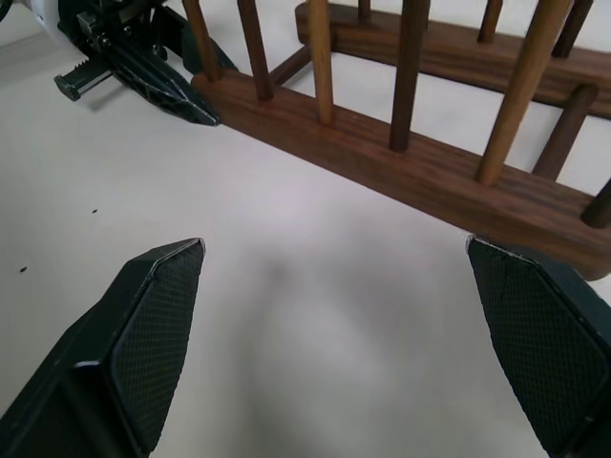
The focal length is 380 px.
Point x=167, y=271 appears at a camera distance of 0.078 m.
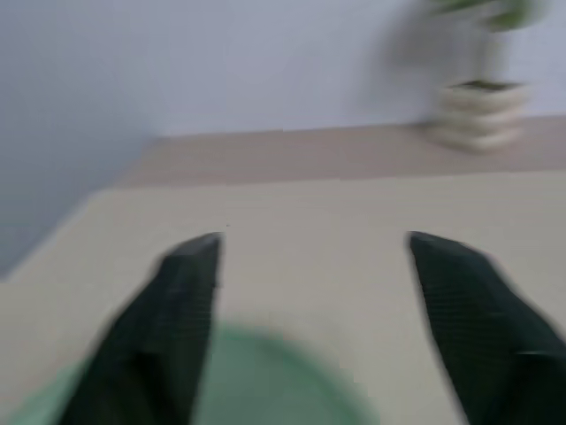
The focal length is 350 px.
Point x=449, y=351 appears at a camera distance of 0.078 m.
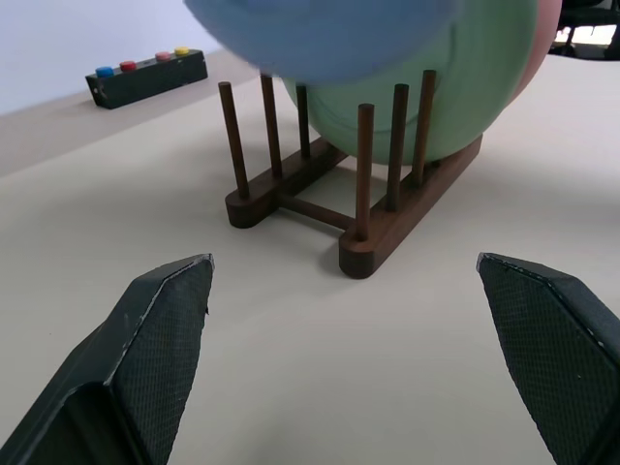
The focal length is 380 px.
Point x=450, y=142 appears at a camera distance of 0.261 m.
